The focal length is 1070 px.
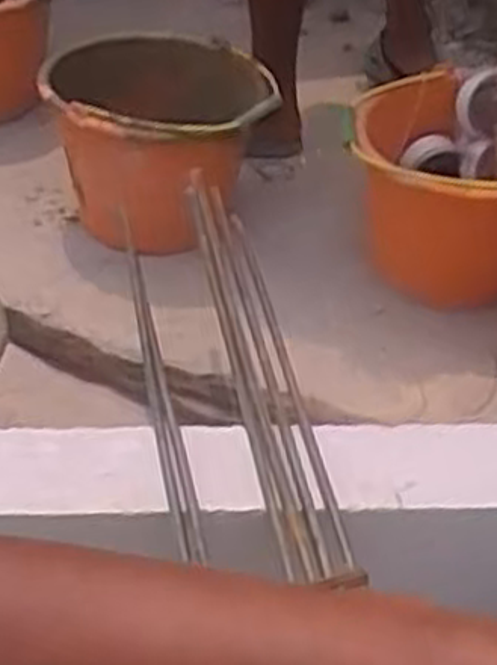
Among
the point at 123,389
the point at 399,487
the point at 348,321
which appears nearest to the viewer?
the point at 399,487

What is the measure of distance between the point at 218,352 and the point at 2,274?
1.354ft

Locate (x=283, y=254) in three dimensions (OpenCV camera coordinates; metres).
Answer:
(0.053, -0.120, 1.675)

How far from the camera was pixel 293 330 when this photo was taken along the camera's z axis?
1530 mm

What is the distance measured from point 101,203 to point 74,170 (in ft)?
0.22

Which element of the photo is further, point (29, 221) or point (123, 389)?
point (29, 221)

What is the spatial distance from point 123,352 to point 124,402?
0.14 metres

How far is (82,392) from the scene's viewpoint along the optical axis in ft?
4.70

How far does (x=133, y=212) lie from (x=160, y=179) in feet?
0.36

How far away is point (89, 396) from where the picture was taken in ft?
4.68

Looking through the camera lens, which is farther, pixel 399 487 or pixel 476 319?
pixel 476 319

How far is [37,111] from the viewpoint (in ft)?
6.42

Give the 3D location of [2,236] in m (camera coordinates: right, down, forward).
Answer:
(-0.431, -0.167, 1.872)

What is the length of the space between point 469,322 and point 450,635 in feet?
4.11

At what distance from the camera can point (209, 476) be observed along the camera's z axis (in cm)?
103.3

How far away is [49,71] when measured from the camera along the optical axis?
68.93 inches

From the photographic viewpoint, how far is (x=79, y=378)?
1451mm

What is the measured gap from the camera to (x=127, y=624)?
357 millimetres

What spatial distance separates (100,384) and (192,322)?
0.18 meters

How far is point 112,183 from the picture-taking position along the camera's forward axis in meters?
1.65

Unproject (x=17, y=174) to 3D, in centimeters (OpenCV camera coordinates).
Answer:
(-42.0, -28.6, 195.1)

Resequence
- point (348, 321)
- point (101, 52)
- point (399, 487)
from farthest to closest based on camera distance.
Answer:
point (101, 52), point (348, 321), point (399, 487)

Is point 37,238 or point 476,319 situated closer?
point 476,319
